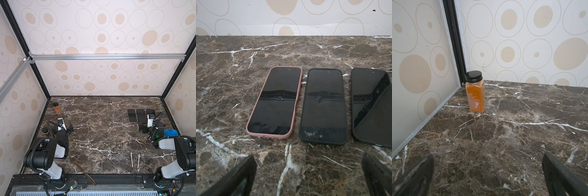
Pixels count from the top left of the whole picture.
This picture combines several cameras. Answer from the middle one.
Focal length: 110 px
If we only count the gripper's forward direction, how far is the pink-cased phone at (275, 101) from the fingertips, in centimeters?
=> 11.1 cm
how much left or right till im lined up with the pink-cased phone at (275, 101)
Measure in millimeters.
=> left: 58 mm
